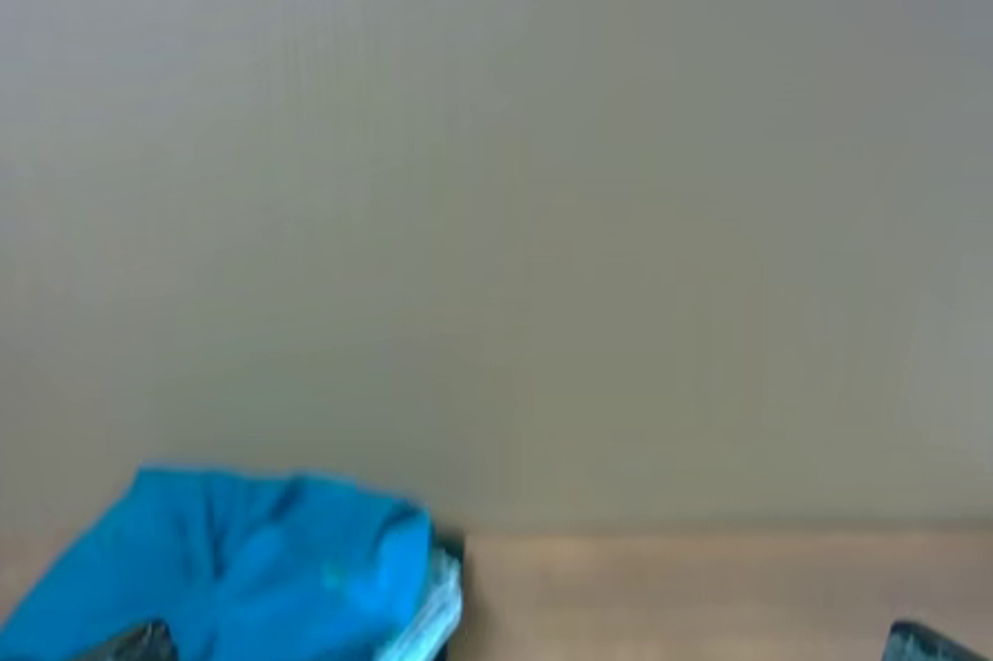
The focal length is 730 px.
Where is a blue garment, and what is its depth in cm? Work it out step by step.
Position in the image: (274, 564)
Opposite edges: (37, 587), (414, 609)
Size in pixels = sqrt((414 - 37)^2 + (609 - 587)^2) = 378 px
True size: about 25.2 cm
Depth = focal length * true size / size in pixels = 730 * 25.2 / 378 = 48.7 cm
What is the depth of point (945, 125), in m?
0.523
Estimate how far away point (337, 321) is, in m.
0.572
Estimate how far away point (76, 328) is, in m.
0.559
